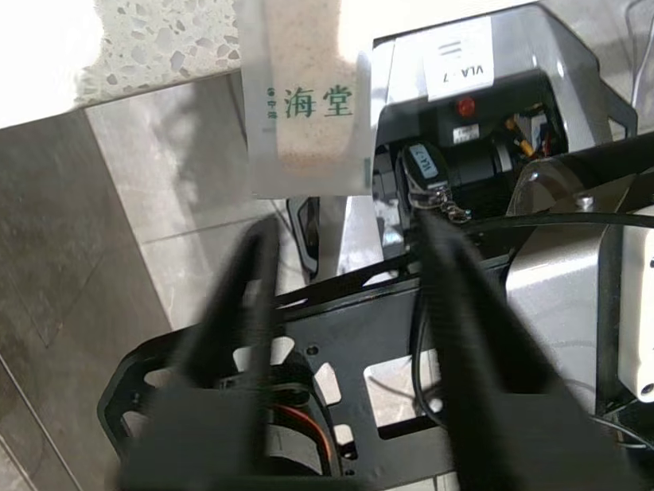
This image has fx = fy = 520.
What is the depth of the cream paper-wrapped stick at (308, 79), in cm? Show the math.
Actual size ≈ 3.7 cm
Endpoints: (243, 81), (369, 78)
Size in the image = √((369 - 243)² + (81 - 78)²) = 126 px
Depth = focal length · actual size / size in the image = 520 · 3.7 / 126 = 15.3 cm
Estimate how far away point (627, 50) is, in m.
1.02
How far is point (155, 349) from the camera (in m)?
0.29
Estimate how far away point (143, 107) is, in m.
0.97
